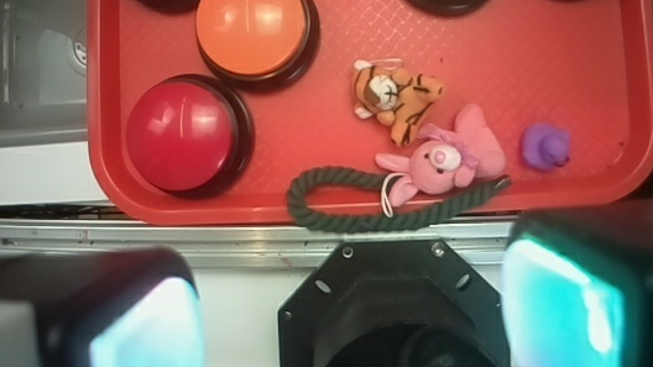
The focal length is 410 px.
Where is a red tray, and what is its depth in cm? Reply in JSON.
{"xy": [612, 74], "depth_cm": 29.4}
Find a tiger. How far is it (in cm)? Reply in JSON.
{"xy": [395, 97], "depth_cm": 26.0}
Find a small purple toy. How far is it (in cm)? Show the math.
Position in the image: (548, 147)
Edges: (521, 147), (569, 147)
Span in pixels = 569 - 521 = 48 px
True span ~ 3.1 cm
Distance from the camera = focal length * true span / span in pixels = 410 * 3.1 / 48 = 26.5 cm
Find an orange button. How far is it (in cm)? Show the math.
Position in the image: (254, 21)
Edges: (196, 27), (319, 27)
Span in pixels = 319 - 196 = 123 px
True span ~ 8.0 cm
Distance from the camera = focal length * true span / span in pixels = 410 * 8.0 / 123 = 26.7 cm
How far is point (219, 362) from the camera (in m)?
0.28
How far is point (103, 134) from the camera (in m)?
0.28
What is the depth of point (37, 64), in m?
0.29
